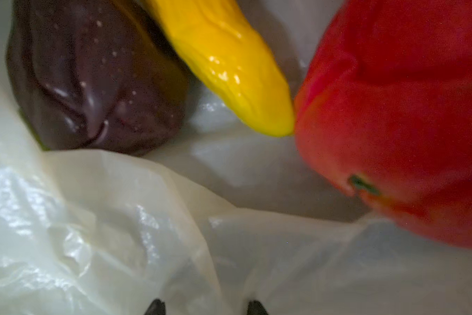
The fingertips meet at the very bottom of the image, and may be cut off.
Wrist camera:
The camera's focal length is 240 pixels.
Query: Say the move that gets the fingers lined up with the dark brown fruit.
A. right: 3.0 cm; up: 8.2 cm
B. left: 3.0 cm; down: 8.2 cm
C. left: 3.0 cm; up: 8.2 cm
D. right: 3.0 cm; down: 8.2 cm
Result: C. left: 3.0 cm; up: 8.2 cm
Query: Say the move that gets the fingers lined up with the yellow banana.
A. right: 0.7 cm; up: 8.6 cm
B. right: 0.7 cm; down: 8.6 cm
Result: A. right: 0.7 cm; up: 8.6 cm
Query: Along the line the hand is pointing, how far ahead of the fingertips does the dark brown fruit lie?
Result: 0.9 cm.
